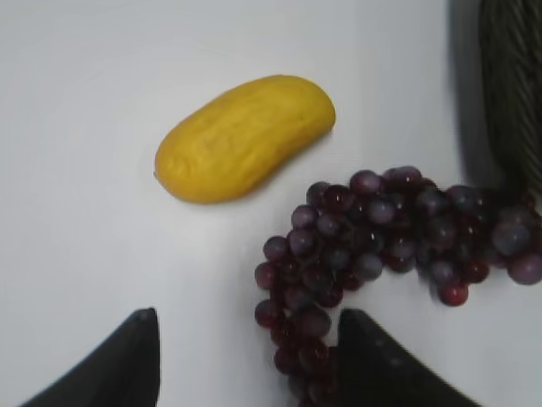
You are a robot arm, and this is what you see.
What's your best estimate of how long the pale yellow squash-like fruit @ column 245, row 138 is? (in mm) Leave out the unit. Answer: 115
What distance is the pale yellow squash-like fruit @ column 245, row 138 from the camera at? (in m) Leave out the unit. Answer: 0.288
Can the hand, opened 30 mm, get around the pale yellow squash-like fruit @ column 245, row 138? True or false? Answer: false
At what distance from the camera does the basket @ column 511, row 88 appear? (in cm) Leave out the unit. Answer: 26.8
